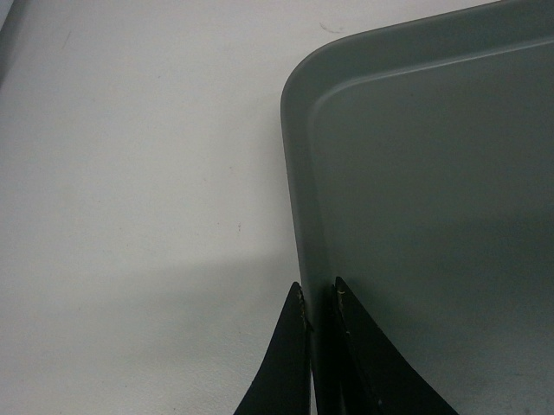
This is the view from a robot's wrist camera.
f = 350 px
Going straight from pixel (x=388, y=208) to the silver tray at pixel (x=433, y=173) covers 2.1 centimeters.
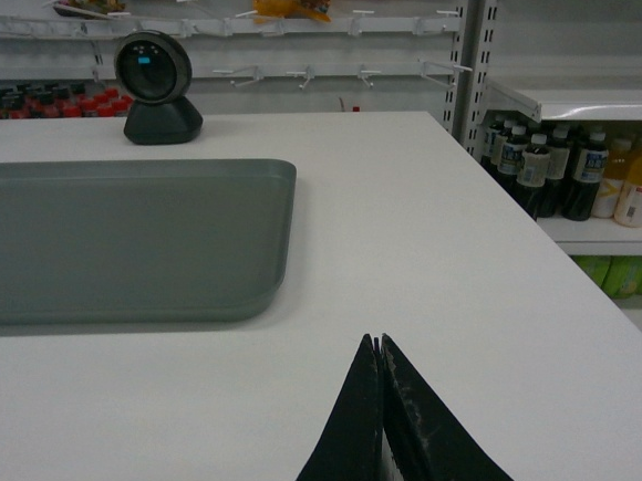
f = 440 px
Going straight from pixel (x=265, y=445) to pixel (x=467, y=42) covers 117.8 centimeters.
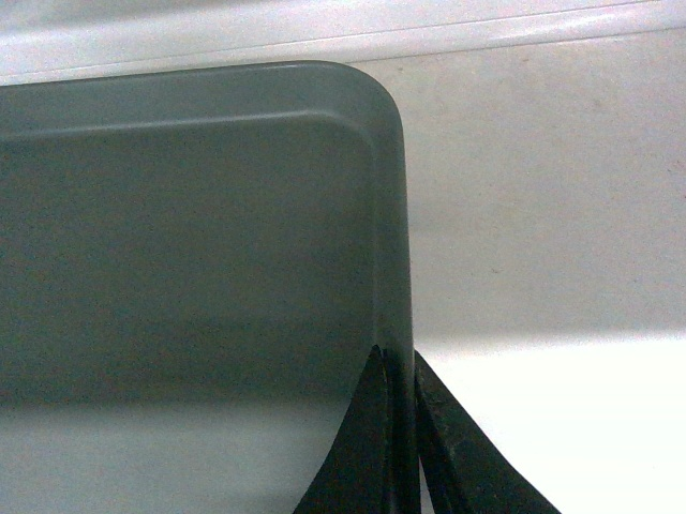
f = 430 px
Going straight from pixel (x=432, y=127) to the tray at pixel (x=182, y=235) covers 17.9 centimeters.
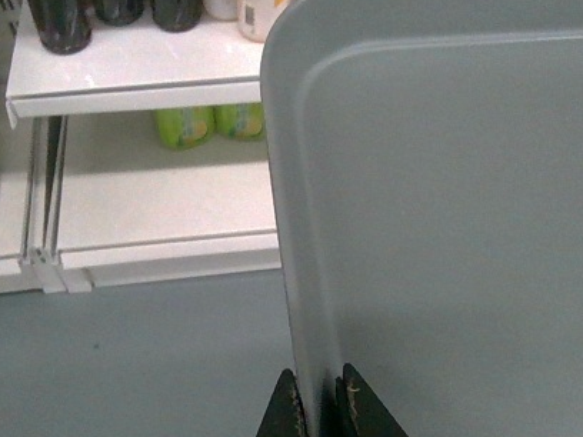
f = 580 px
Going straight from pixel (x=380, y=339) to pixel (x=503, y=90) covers 7.3 centimeters.
